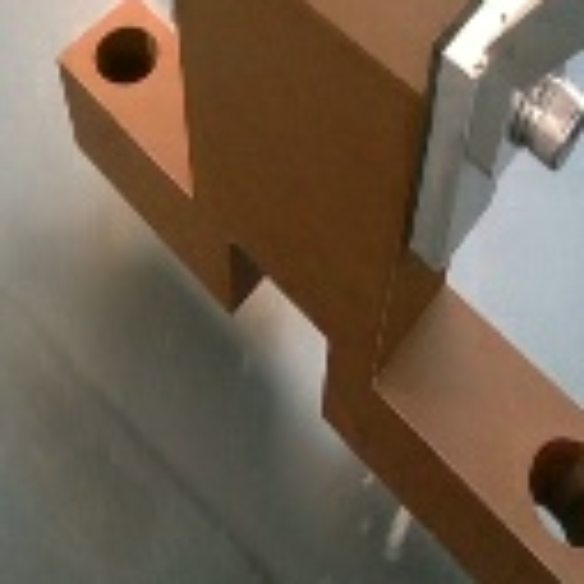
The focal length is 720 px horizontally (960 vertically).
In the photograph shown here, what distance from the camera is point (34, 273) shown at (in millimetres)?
248

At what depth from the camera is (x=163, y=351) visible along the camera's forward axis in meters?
0.236

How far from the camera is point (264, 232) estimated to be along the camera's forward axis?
16.9 cm

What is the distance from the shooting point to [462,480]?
0.158 meters

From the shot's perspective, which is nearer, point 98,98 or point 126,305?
point 98,98

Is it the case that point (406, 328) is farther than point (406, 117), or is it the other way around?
point (406, 328)

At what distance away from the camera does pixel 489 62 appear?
10.5cm

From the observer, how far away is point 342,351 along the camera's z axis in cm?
16.9

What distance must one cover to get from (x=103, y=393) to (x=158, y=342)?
0.070ft

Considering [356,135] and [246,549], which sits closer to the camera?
[356,135]

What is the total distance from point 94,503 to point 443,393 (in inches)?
3.55

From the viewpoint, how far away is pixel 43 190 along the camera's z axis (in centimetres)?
26.2

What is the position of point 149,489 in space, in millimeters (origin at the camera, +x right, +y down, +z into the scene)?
(-39, 40, 198)

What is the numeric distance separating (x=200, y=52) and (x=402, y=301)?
5.9cm

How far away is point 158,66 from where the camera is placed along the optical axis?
0.703 feet

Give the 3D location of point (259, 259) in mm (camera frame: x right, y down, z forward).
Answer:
(-8, -6, 177)

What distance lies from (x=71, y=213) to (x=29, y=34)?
0.077 meters

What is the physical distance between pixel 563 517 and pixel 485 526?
1.34 inches

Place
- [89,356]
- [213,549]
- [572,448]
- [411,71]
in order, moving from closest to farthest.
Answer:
[411,71] → [572,448] → [213,549] → [89,356]

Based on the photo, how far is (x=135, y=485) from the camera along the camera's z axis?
0.195 meters

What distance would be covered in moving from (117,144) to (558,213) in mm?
158

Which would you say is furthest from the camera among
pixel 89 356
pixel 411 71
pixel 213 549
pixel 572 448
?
pixel 89 356

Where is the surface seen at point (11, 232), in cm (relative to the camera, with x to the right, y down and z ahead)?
(-10.0, -1.6, 25.4)
